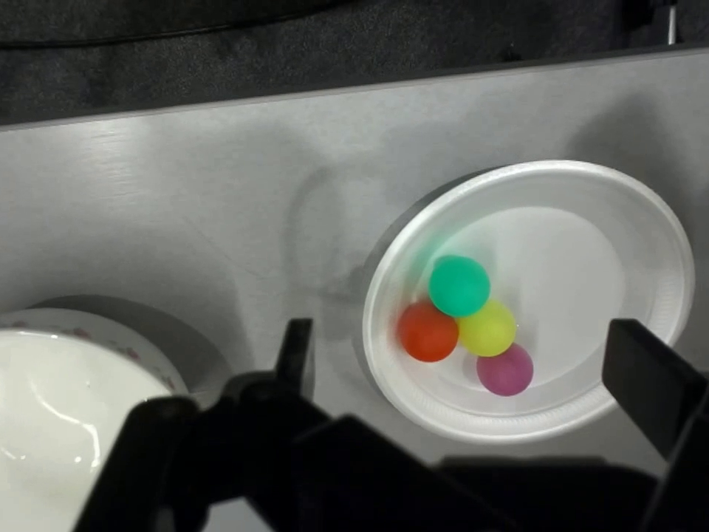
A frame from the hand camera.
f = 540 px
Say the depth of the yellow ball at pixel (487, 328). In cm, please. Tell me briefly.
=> Somewhere near 35.9 cm.
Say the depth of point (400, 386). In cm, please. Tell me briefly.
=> Somewhere near 38.6 cm.
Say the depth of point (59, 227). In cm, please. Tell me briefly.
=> Somewhere near 33.9 cm.
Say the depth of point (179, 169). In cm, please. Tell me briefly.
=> Somewhere near 33.0 cm.
